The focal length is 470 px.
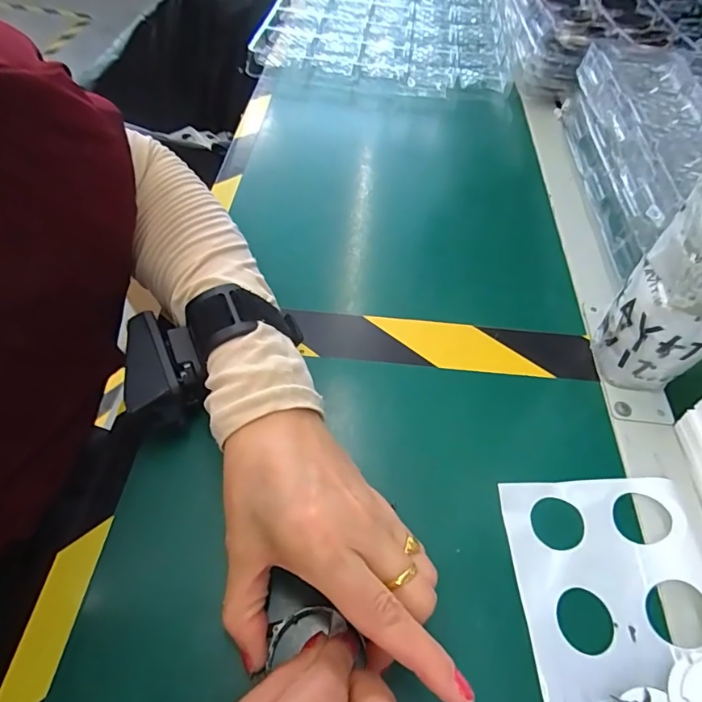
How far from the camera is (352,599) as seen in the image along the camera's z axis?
0.179 m

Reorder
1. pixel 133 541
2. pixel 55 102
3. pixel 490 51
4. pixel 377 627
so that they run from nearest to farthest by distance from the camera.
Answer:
pixel 377 627 → pixel 55 102 → pixel 133 541 → pixel 490 51

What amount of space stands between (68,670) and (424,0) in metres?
0.835

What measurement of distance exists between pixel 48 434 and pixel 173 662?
0.154m

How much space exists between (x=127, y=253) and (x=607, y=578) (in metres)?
0.318

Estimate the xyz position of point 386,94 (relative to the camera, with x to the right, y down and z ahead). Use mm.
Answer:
(40, -290, 536)

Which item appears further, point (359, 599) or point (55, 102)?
point (55, 102)

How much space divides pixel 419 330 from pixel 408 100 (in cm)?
33.4

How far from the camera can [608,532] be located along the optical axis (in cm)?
25.3

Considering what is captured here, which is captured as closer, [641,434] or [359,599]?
[359,599]

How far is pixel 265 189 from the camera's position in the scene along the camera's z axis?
0.702 m

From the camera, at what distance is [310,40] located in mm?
588

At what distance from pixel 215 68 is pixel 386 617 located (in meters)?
1.314

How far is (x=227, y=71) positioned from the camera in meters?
1.154

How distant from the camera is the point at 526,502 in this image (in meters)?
0.259

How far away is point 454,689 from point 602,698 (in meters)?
0.092

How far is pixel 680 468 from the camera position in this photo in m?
0.285

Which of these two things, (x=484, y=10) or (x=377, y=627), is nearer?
(x=377, y=627)

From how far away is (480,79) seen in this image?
1.800 feet

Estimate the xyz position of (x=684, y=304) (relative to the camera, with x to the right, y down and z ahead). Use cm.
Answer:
(17.5, -2.4, 24.5)

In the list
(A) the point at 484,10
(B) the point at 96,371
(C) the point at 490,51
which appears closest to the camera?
(B) the point at 96,371

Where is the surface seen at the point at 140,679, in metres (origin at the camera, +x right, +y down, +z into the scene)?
(-0.094, 0.147, 0.212)

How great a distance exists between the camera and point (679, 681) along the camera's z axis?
20.2cm
